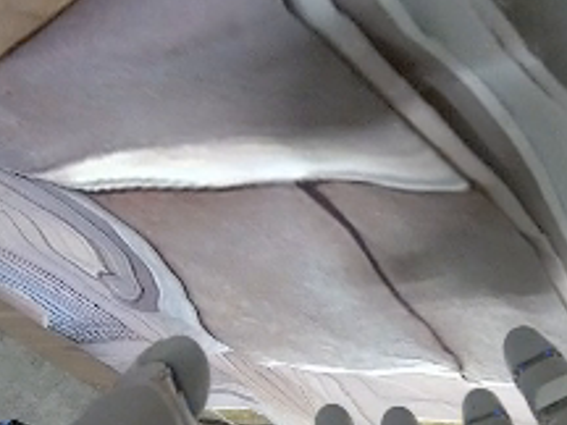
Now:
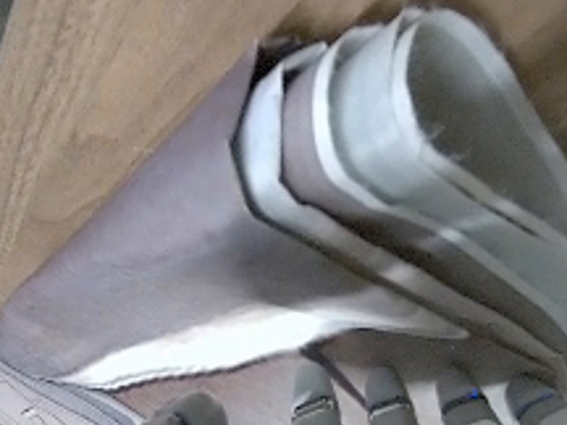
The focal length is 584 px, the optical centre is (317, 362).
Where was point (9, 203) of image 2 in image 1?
out of view
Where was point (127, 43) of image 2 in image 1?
out of view
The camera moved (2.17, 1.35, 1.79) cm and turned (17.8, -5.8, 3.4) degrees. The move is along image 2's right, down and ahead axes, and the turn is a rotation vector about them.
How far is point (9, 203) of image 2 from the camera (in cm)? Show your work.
Match in image 1: out of view, so can't triangulate
Depth by eye: about 25.9 cm
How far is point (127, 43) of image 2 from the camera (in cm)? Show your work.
Match in image 1: out of view, so can't triangulate
Depth by eye: about 16.9 cm
